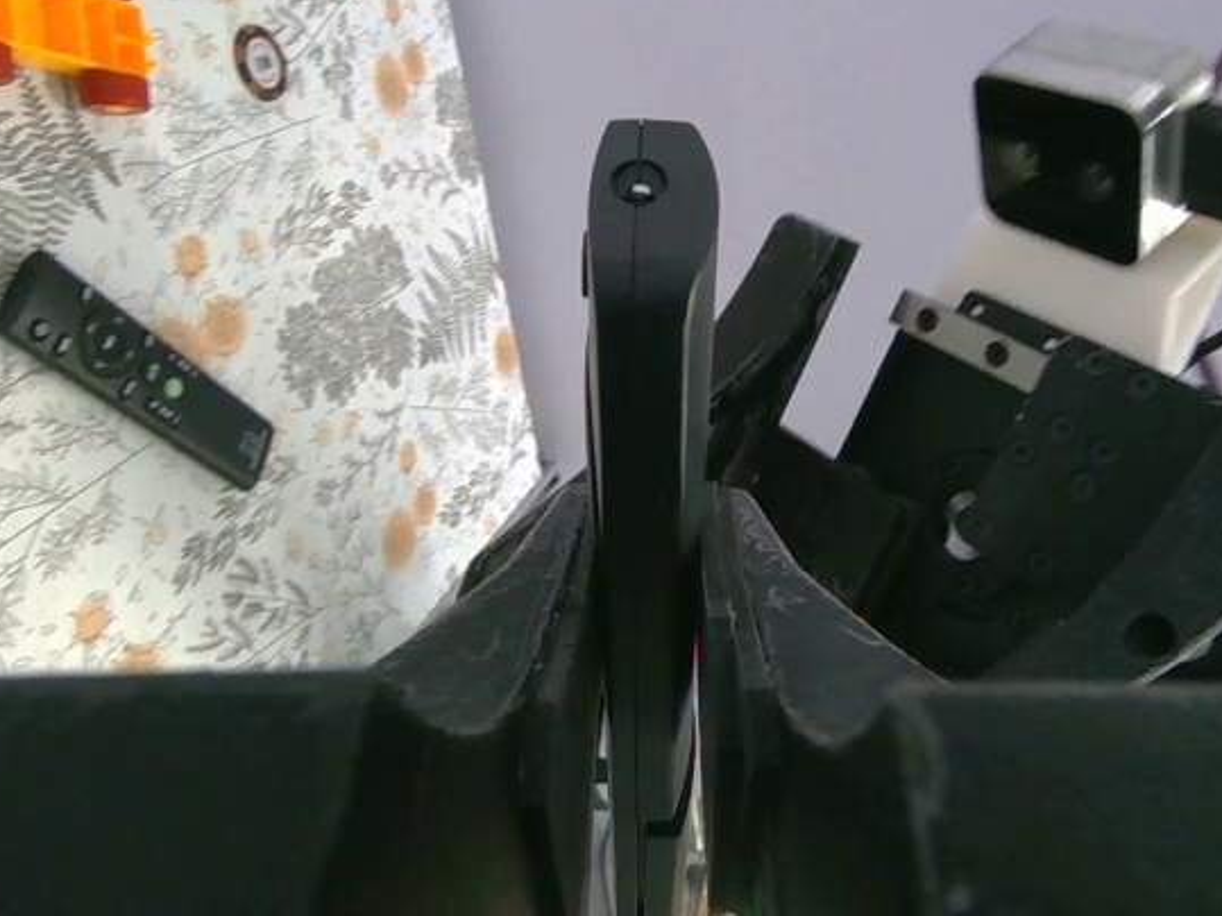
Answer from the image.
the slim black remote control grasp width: 0.035 m
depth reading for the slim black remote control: 0.385 m
